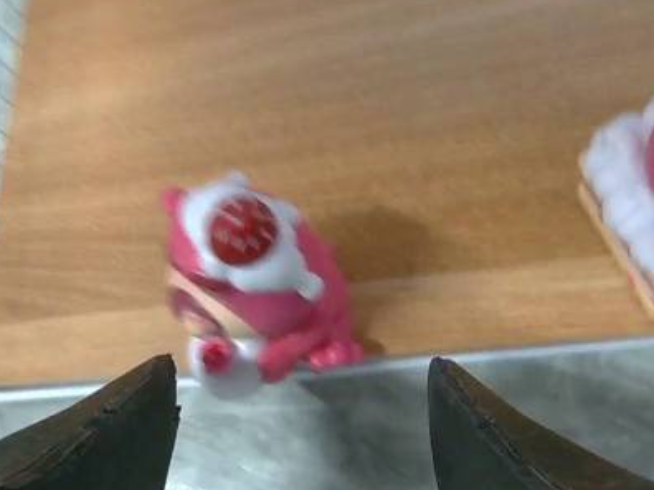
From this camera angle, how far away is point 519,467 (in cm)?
8.2

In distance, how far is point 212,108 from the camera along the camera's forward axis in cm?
21.2

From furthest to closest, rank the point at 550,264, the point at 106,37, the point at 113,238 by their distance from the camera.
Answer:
the point at 106,37 → the point at 113,238 → the point at 550,264

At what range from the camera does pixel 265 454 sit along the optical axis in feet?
0.596

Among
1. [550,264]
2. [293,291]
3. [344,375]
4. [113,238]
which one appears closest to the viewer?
[293,291]

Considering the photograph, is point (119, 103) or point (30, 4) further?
point (30, 4)

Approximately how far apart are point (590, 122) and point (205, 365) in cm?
11.5

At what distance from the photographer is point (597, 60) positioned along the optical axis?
0.175m

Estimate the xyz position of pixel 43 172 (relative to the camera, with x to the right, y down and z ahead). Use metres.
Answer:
(-0.098, -0.025, 0.226)

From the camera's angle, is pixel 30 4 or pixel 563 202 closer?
pixel 563 202

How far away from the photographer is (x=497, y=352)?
16.9 cm

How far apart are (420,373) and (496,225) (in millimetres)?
45

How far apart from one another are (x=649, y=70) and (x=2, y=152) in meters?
0.212

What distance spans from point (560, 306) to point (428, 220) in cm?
4.1

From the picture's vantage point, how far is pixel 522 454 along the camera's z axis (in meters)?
0.087

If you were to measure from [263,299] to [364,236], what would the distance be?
57 mm

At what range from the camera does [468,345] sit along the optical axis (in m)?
0.162

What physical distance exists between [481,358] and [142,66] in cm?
15.0

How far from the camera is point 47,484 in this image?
0.263 ft

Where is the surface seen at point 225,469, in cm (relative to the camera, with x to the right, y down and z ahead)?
(-2.9, 6.5, 18.4)

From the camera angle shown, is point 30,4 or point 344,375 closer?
point 344,375

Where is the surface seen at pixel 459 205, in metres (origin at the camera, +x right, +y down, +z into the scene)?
(0.035, -0.010, 0.174)

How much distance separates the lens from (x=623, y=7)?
0.584 ft
